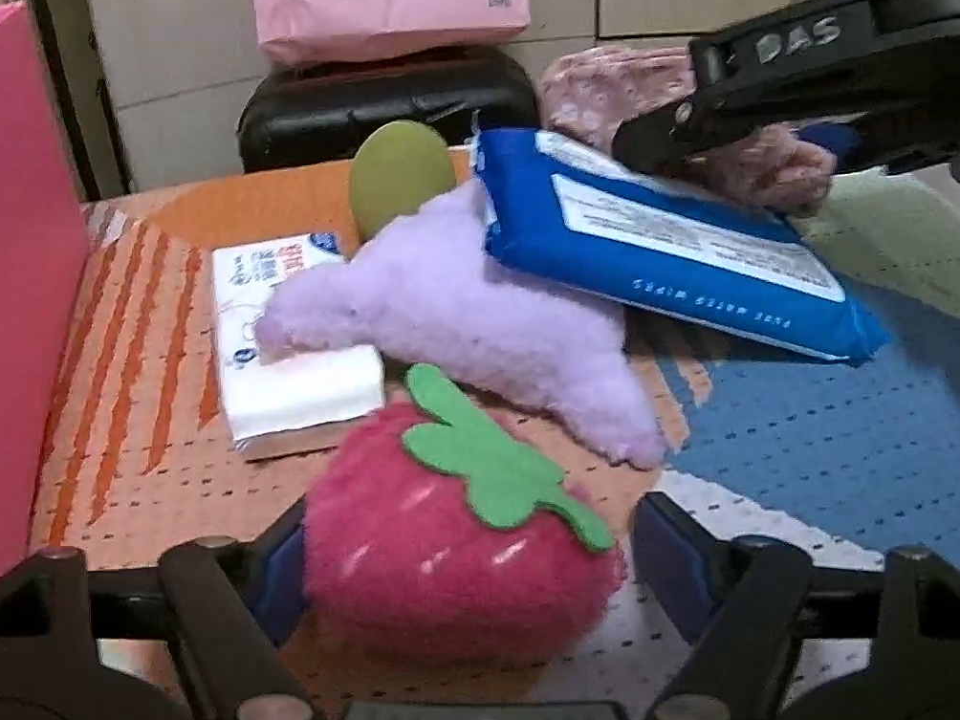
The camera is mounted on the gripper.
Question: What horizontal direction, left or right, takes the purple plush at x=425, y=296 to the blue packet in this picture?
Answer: right

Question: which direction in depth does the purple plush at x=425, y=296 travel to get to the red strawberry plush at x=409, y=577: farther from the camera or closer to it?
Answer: closer

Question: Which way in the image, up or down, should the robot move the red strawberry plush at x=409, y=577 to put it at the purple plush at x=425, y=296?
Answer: up

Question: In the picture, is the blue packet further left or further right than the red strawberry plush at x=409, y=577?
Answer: right

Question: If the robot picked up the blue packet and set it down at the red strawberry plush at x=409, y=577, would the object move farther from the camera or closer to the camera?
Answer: closer

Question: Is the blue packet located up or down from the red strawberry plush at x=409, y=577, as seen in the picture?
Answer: up

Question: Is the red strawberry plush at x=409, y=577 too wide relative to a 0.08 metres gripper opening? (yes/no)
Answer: no

